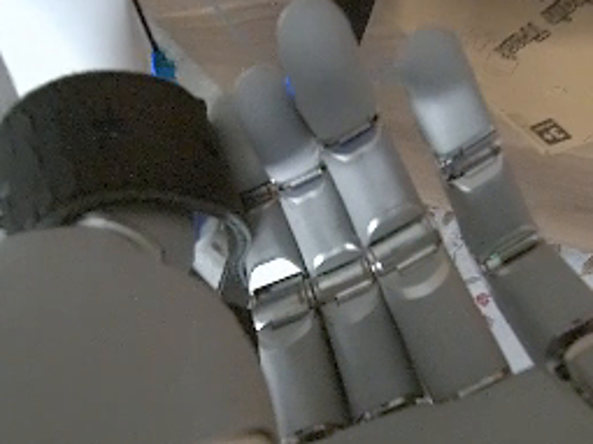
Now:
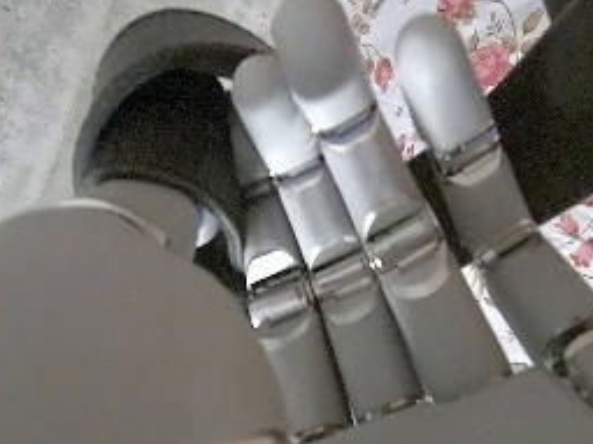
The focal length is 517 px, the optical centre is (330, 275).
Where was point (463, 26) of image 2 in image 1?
hidden
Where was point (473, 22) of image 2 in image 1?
hidden
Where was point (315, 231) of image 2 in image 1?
moved
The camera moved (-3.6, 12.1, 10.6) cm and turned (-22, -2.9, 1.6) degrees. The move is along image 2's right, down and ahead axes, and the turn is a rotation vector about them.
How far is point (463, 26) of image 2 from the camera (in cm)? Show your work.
Match in image 1: hidden, so can't triangulate
Depth by eye ≈ 57.6 cm
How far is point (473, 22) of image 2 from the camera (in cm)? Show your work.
Match in image 1: hidden, so can't triangulate
Depth by eye ≈ 56.9 cm
